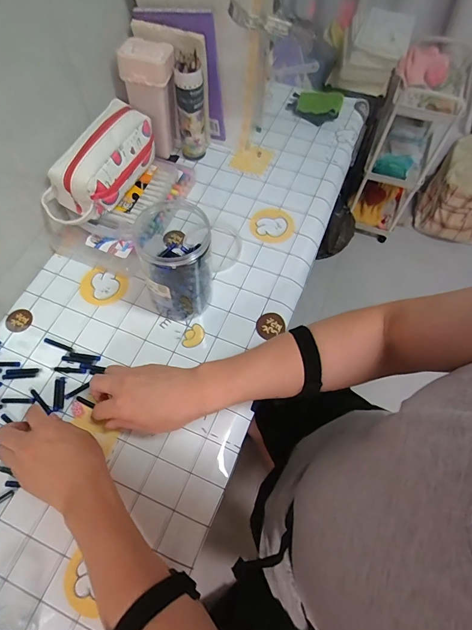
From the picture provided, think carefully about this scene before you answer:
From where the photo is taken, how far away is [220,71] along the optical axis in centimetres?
66.4

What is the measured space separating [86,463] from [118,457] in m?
0.088

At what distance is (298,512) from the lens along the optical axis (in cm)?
41.9

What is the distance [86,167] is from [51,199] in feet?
0.277

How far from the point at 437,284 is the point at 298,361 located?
5.819 ft

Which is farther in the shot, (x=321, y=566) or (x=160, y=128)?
(x=160, y=128)

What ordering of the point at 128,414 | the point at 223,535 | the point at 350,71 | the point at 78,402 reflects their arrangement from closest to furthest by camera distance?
the point at 128,414, the point at 78,402, the point at 223,535, the point at 350,71

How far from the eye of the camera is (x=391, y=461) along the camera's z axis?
1.034 feet

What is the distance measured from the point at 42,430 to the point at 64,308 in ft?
0.740

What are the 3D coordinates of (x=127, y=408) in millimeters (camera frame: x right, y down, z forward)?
(-129, 111, 401)

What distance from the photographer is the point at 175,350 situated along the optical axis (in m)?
0.534

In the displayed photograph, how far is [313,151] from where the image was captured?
0.787 metres

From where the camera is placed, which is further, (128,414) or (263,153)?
(263,153)

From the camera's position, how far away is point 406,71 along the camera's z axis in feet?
4.447

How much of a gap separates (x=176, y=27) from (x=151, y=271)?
1.398ft

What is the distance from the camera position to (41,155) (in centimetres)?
55.2

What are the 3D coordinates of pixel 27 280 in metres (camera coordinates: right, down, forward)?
(-0.349, -0.055, 0.576)

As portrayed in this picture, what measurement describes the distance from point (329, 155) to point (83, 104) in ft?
1.579

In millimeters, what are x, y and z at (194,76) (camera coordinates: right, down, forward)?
(-71, -386, 614)

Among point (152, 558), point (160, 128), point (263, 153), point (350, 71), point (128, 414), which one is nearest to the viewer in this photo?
point (152, 558)

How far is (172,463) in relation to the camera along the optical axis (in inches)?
17.66

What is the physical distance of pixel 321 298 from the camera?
1927 millimetres

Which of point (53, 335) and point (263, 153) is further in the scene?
point (263, 153)
